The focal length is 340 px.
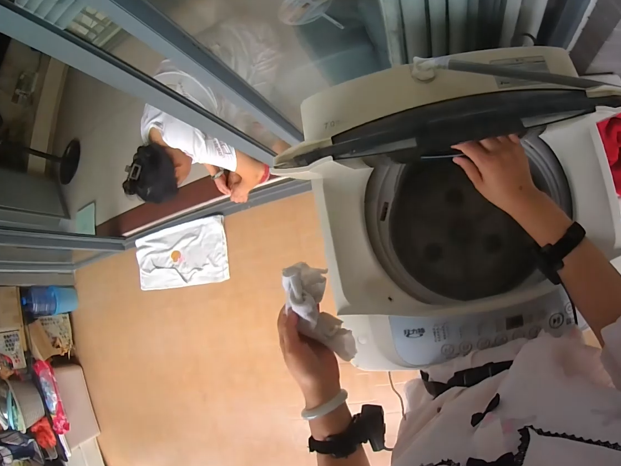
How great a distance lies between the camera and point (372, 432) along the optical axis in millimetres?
401

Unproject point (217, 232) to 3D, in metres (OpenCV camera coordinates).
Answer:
(-0.443, -0.004, 1.568)

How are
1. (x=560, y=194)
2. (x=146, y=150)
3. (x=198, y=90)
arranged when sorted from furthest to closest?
(x=146, y=150) > (x=198, y=90) > (x=560, y=194)

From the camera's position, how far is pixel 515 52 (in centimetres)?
44.2

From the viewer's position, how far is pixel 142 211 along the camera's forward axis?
69.07 inches

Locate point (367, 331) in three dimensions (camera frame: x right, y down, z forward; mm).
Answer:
(90, 161, 535)

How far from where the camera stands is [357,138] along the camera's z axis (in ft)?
1.371

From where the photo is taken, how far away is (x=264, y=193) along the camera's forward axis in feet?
4.894

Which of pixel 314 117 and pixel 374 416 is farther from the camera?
pixel 314 117

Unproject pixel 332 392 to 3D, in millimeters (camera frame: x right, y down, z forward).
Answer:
(22, 206, 408)

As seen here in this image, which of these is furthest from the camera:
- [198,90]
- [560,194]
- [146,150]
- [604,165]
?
[146,150]

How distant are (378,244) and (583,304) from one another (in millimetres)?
378

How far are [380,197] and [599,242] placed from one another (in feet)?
1.357

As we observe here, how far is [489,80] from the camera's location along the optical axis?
0.463 meters

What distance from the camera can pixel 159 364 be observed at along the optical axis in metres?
1.608

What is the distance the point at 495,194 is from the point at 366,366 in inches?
13.75

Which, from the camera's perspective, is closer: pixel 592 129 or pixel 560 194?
pixel 592 129

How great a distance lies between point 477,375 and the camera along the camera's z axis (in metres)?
0.374

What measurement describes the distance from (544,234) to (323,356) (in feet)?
1.072

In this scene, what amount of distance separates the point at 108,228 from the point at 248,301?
106.9cm

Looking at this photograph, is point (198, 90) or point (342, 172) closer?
point (342, 172)

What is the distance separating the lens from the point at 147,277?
1720 millimetres

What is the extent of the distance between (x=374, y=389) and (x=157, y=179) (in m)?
1.165
